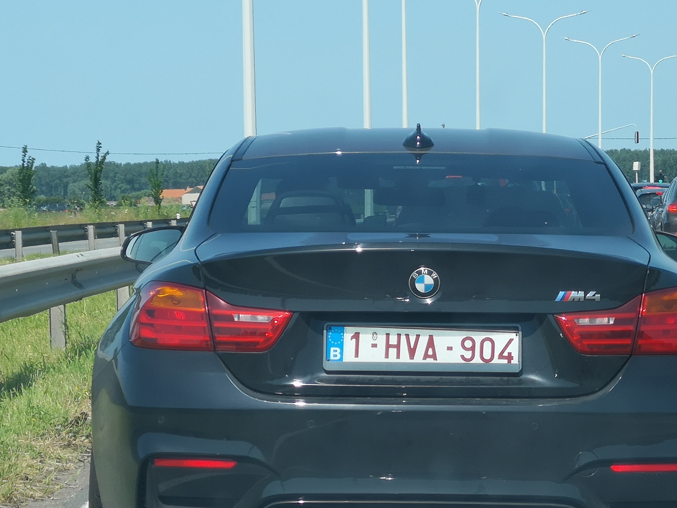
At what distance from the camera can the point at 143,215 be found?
62.9 m

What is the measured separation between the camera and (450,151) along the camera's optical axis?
16.1 feet

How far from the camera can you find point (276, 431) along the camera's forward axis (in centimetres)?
374

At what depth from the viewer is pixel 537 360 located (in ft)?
12.4

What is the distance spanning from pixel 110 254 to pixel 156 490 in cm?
753

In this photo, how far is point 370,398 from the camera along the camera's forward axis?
3772mm

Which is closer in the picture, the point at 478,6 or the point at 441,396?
the point at 441,396

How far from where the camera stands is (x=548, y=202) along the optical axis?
4.61m

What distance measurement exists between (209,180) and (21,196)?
49121 mm

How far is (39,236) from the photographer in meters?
35.3

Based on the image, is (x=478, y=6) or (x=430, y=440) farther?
(x=478, y=6)

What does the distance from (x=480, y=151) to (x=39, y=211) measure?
55391mm

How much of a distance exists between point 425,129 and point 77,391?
3834 mm

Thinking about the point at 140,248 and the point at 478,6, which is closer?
the point at 140,248

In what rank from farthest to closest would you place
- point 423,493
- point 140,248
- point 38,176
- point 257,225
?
point 38,176 → point 140,248 → point 257,225 → point 423,493

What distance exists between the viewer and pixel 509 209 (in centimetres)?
450

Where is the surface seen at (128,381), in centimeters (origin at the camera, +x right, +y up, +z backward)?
(-59, -36, -391)

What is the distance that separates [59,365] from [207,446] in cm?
625

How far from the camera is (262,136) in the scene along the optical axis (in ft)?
17.7

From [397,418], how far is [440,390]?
15cm

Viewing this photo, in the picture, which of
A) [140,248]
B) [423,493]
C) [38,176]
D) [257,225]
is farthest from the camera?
[38,176]

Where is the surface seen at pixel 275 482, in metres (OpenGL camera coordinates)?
(-0.17, -0.62, -3.74)

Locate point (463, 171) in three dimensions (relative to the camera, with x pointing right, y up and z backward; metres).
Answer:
(0.43, 0.28, -4.73)
